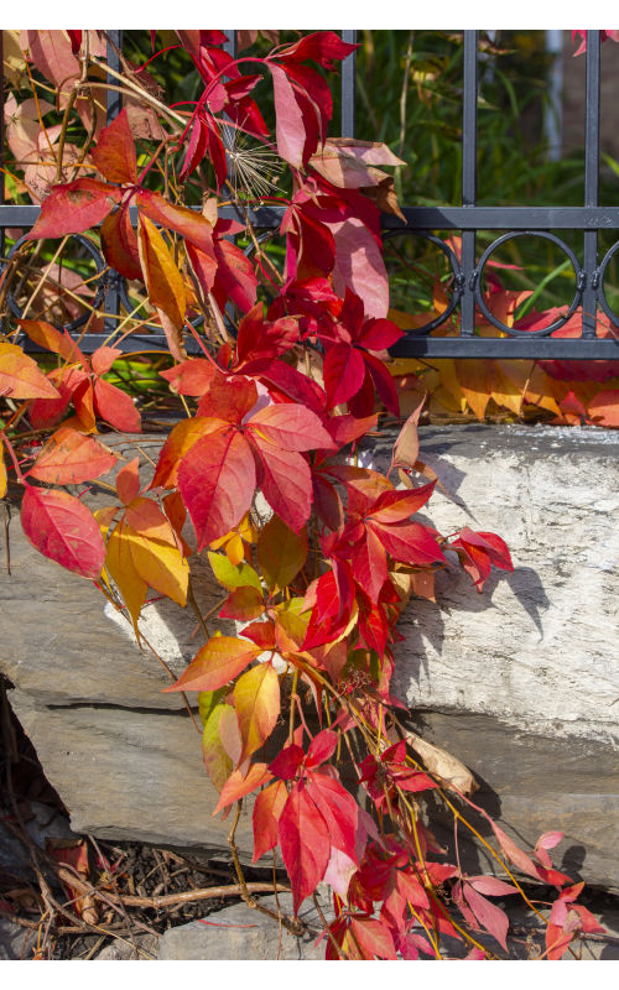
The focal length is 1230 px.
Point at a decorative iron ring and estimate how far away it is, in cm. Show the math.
Location: (555, 322)
Opposite edges: (478, 305), (578, 264)
Size in the image = √((578 − 478)² + (305 − 264)²) = 108 px
Real size ≈ 10.2 cm
Distance = focal length × real size ÷ size in the image = 1230 × 10.2 ÷ 108 = 116.2 cm
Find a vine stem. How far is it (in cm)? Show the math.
Location: (243, 884)
Opposite edges: (237, 802), (294, 934)
Size in the image = √((294 − 237)² + (934 − 802)²) = 144 px
Real size ≈ 14.2 cm
Distance = focal length × real size ÷ size in the image = 1230 × 14.2 ÷ 144 = 121.3 cm
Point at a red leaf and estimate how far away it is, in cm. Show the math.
Location: (303, 844)
Opposite edges: (297, 911), (300, 787)
Size in the image = √((300 − 297)² + (911 − 787)²) = 124 px
Real size ≈ 10.3 cm
Distance = focal length × real size ÷ size in the image = 1230 × 10.3 ÷ 124 = 102.2 cm
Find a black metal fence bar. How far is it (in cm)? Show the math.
Location: (468, 180)
Opposite edges: (468, 335), (471, 31)
Size in the image = √((471 − 468)² + (335 − 31)²) = 304 px
Real size ≈ 28.9 cm
Distance = focal length × real size ÷ size in the image = 1230 × 28.9 ÷ 304 = 116.9 cm
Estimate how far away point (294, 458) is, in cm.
95.6
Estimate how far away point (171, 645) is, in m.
1.175
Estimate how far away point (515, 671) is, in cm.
113.6
